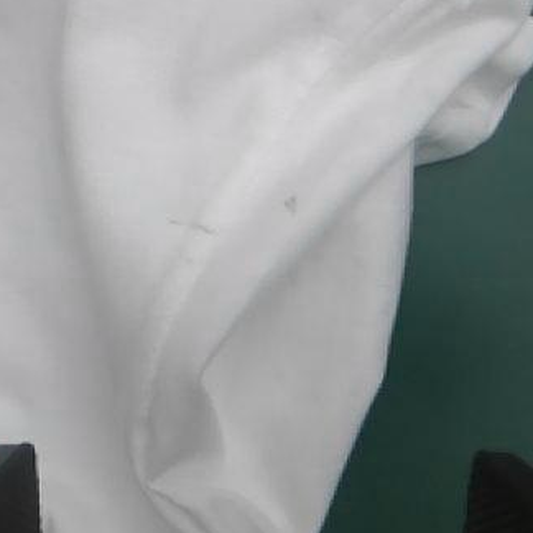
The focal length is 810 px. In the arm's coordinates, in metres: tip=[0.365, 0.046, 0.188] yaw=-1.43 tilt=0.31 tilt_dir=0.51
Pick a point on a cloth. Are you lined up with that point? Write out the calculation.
Cloth: pixel (107, 96)
Going straight down, the gripper lands at: (287, 388)
Gap right in the picture ≈ -0.045 m
Gap up in the picture ≈ 0.073 m
Picture right, in the arm's axes = (cos(yaw), sin(yaw)) = (cos(-1.43), sin(-1.43)) = (0.140, -0.990)
Picture up, in the arm's axes = (-sin(yaw), cos(yaw)) = (0.990, 0.140)
Move = gap right × picture right + gap up × picture up = -0.045 × (0.140, -0.990) + 0.073 × (0.990, 0.140) = (0.066, 0.055) m
New position = tip + move = (0.365, 0.046) + (0.066, 0.055) = (0.431, 0.101) m
Distance to move = √(0.066² + 0.055²) = 0.086 m
Lined up (within 0.02 m)? 0.086 ≥ 0.02, so no
